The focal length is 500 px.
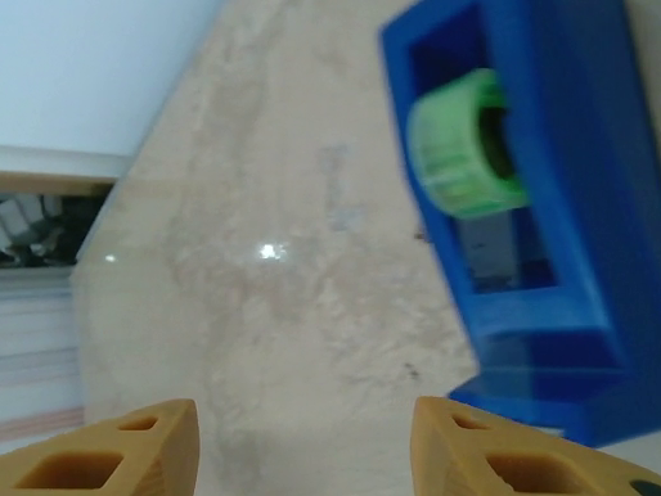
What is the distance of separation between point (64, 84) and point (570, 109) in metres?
0.560

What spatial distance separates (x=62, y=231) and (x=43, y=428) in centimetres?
250.0

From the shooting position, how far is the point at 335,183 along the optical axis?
0.308 meters

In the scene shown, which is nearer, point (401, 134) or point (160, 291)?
point (401, 134)

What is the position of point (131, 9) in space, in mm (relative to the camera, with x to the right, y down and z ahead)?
(-195, -234, 478)

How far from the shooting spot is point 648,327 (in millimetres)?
148

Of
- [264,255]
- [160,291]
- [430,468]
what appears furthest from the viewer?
[160,291]

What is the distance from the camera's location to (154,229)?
548 millimetres

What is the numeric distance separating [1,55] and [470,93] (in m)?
0.519

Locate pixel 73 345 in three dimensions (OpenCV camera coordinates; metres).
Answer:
(-0.452, 0.171, 0.865)

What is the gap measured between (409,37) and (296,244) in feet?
0.627

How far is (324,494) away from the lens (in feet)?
1.057

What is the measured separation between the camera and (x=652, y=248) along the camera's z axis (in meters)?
0.151

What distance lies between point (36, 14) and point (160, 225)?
23.0cm

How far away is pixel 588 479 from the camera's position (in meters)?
0.066

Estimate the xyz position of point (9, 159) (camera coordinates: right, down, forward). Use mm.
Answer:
(-426, -117, 642)

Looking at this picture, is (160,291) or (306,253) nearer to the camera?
(306,253)

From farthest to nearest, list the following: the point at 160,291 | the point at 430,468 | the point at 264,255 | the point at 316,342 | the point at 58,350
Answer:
the point at 58,350 > the point at 160,291 > the point at 264,255 > the point at 316,342 > the point at 430,468

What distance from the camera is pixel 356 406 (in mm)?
296

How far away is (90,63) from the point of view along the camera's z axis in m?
0.525

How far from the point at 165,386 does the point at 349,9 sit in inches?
16.60

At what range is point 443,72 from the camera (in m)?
0.172

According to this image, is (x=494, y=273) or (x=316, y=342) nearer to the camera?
(x=494, y=273)
